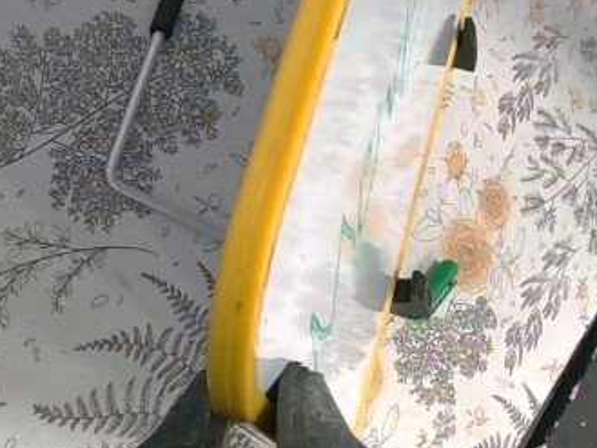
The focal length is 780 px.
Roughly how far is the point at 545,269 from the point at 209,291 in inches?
9.64

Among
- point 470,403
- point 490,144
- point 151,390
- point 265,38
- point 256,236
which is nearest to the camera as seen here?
point 256,236

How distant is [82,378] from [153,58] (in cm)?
14.3

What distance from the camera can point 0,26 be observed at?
314 millimetres

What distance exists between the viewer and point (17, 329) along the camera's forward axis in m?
0.299

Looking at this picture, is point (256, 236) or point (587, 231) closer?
point (256, 236)

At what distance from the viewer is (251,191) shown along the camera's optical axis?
10.7cm

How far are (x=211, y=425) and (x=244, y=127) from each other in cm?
27.7

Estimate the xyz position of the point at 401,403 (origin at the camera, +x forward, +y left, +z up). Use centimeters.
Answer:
(41.1, -5.5, -9.6)

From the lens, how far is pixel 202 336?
1.133 ft

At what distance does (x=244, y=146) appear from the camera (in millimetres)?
374

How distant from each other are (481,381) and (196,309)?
0.191 meters

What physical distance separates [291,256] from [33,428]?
0.647 feet

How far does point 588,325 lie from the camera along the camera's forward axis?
0.516 meters

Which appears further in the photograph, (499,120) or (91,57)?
(499,120)

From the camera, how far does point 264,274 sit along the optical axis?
0.353 feet

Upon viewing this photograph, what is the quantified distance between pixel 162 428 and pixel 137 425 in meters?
0.229

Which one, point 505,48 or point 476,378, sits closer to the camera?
point 476,378

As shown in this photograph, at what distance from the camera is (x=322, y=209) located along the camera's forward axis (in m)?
0.157

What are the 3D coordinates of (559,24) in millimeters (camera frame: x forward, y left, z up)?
(541, -175, 133)

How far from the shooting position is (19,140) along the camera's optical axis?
1.019ft

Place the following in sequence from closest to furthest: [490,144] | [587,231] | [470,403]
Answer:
[470,403] → [490,144] → [587,231]

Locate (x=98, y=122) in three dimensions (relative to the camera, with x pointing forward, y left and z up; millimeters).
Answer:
(332, 85, 43)
